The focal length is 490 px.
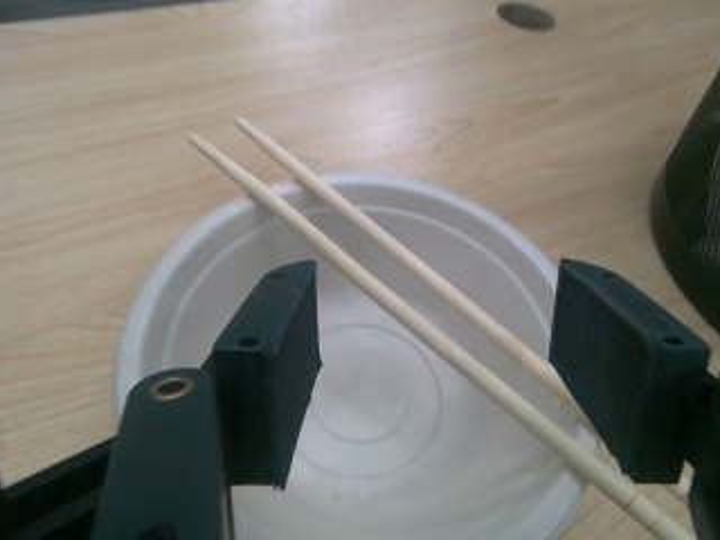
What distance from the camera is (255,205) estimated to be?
0.554 feet

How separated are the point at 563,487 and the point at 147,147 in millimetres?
238

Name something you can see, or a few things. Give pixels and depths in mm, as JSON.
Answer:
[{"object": "white bowl", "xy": [406, 439], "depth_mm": 168}]

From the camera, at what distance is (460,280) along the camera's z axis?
0.181 meters

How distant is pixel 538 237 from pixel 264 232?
13.8cm

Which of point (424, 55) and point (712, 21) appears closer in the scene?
point (424, 55)

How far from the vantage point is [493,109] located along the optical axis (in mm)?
304

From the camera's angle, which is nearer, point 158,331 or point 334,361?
point 158,331

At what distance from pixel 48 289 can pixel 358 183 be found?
0.421 feet

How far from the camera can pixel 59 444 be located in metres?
0.161

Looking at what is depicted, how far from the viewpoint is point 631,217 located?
252mm

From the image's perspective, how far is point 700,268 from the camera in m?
0.212

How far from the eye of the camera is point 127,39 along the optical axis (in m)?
0.314

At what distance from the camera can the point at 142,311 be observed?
141mm

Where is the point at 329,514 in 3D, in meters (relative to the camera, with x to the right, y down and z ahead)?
(-0.009, 0.075, 0.151)

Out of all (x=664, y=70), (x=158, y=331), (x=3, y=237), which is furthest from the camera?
(x=664, y=70)

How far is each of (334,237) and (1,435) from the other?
0.410 feet

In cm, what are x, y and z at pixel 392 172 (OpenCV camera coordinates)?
(1.8, -5.2, 25.7)
